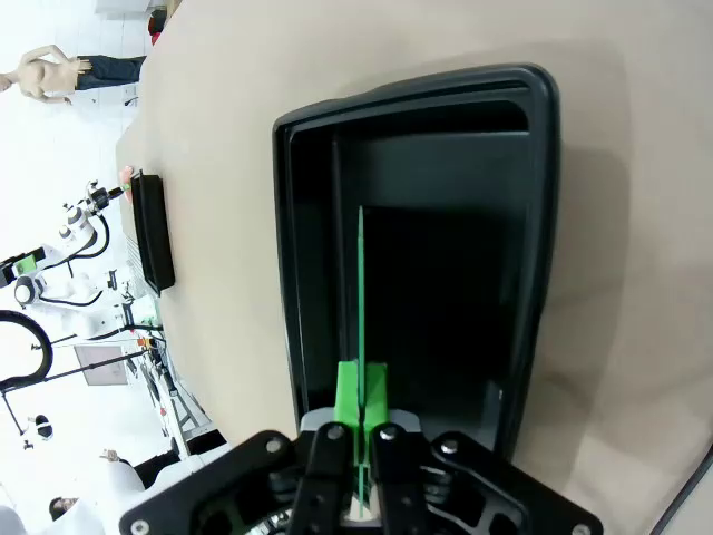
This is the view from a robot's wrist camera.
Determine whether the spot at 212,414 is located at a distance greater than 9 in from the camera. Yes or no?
Yes
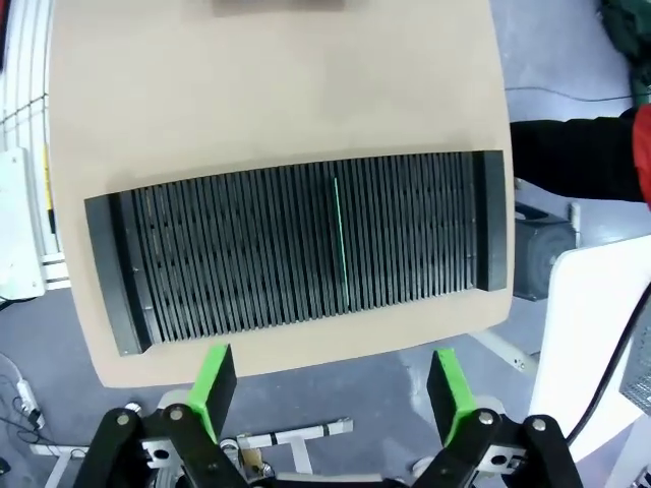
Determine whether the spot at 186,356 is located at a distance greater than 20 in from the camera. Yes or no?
No
